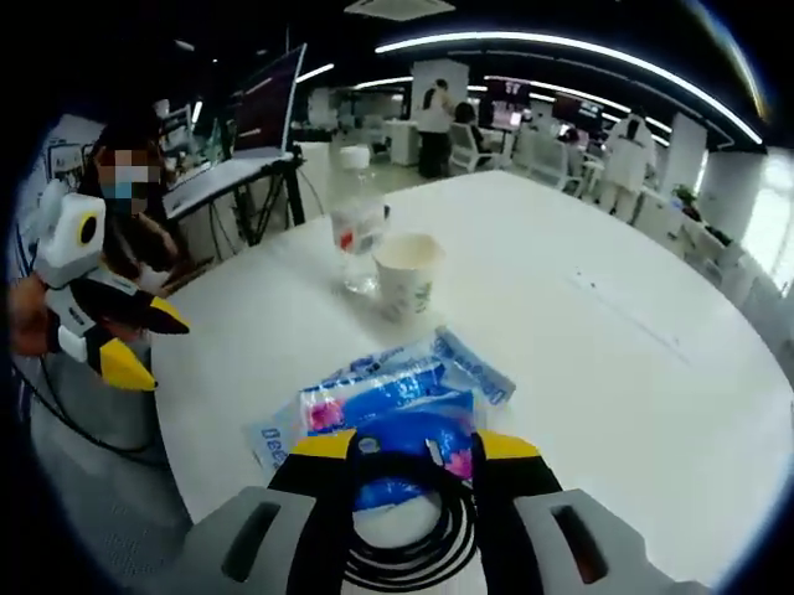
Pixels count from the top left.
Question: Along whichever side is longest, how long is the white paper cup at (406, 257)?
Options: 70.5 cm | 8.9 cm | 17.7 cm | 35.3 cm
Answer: 8.9 cm

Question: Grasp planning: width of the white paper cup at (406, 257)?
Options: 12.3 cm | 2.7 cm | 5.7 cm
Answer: 5.7 cm

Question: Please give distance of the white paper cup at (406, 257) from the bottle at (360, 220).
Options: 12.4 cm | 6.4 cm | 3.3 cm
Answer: 6.4 cm

